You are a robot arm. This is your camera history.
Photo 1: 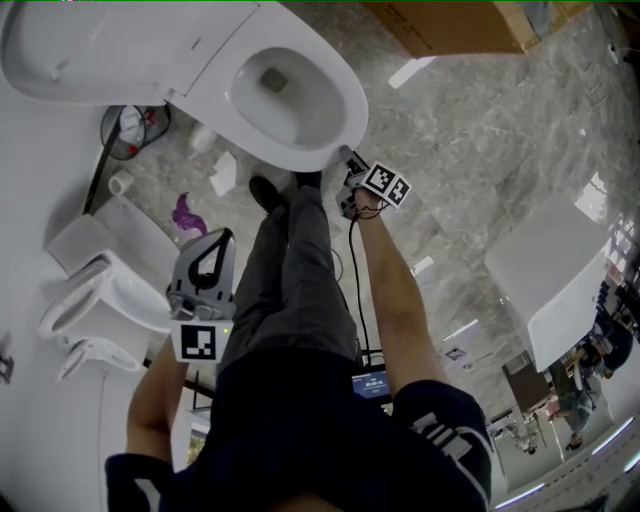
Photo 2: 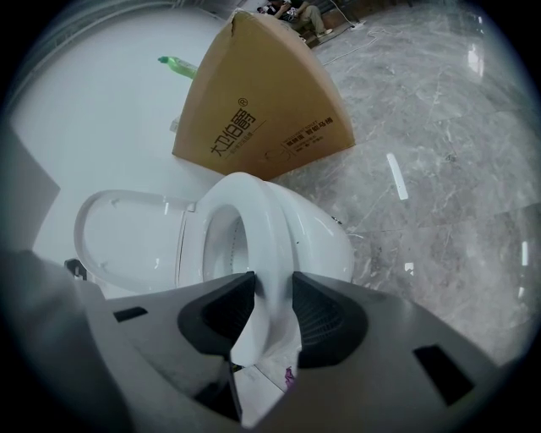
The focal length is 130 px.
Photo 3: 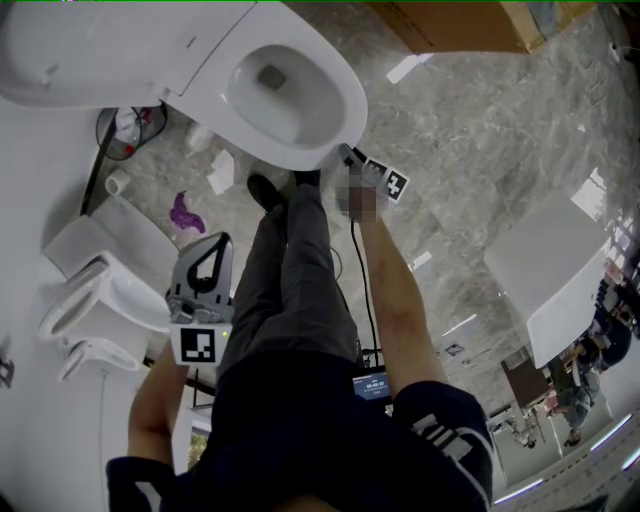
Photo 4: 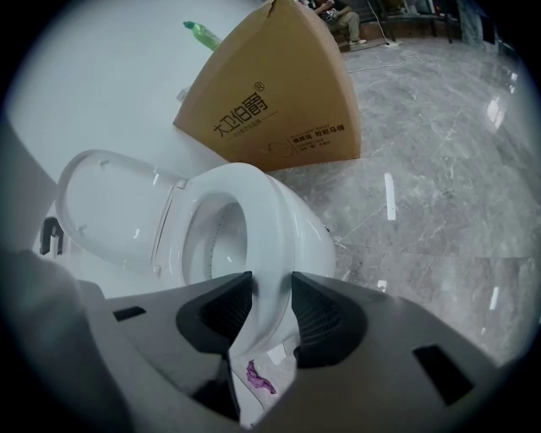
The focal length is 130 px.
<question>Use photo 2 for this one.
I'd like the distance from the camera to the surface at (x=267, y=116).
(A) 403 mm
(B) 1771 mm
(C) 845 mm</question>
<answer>(A) 403 mm</answer>
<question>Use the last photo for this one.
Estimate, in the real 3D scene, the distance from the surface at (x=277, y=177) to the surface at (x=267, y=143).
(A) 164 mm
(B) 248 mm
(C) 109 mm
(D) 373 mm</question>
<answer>(B) 248 mm</answer>
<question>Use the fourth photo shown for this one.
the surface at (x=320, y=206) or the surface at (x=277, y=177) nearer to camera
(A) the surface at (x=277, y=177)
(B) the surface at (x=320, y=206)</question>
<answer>(B) the surface at (x=320, y=206)</answer>
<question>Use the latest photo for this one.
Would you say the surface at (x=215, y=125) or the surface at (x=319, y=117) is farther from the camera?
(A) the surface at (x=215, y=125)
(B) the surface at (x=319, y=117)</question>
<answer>(A) the surface at (x=215, y=125)</answer>
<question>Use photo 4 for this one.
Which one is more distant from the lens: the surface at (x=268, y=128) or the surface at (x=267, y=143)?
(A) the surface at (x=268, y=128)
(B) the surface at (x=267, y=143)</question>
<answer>(B) the surface at (x=267, y=143)</answer>
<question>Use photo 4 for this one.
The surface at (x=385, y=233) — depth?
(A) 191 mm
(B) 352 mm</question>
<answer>(B) 352 mm</answer>
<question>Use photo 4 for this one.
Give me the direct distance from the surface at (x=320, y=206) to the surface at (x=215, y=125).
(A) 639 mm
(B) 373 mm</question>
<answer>(A) 639 mm</answer>
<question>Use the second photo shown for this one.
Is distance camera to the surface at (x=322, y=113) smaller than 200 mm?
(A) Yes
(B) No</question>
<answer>(B) No</answer>
